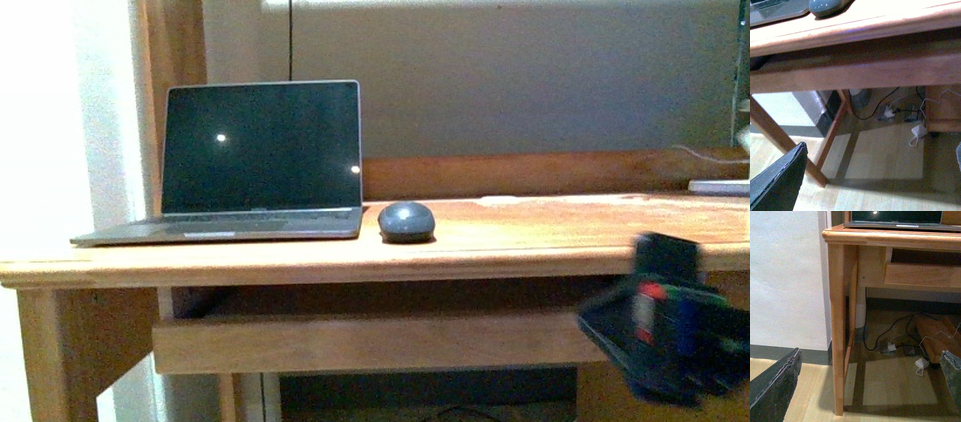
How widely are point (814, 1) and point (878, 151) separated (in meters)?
0.820

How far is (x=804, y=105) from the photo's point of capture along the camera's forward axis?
1001 mm

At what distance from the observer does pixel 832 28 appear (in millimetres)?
245

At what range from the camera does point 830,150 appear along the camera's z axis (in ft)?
3.530

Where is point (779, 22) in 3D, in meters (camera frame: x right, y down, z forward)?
(-0.135, -0.149, 0.340)

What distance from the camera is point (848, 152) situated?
1.027 metres

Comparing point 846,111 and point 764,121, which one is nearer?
point 764,121

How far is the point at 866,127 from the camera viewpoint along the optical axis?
112.3 cm

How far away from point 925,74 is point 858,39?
0.101 m

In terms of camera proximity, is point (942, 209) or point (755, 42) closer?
point (755, 42)

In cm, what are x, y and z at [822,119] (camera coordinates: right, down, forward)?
(-19.8, 8.1, 111.8)

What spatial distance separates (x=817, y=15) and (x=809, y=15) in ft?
0.129

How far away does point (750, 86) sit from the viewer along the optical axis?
1.289 ft

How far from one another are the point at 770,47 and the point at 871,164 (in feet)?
2.570

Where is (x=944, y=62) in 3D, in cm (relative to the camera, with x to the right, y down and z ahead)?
(11.4, -5.5, 23.1)

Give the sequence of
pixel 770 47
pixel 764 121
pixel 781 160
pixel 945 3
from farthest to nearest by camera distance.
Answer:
pixel 764 121 → pixel 770 47 → pixel 945 3 → pixel 781 160

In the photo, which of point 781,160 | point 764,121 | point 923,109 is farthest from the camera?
point 923,109

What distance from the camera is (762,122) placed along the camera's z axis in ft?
1.924

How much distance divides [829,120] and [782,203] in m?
1.108

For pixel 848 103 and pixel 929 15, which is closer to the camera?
pixel 929 15

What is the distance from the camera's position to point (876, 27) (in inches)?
8.79

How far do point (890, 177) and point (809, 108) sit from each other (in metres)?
0.556

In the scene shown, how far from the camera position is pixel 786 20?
13.31 inches
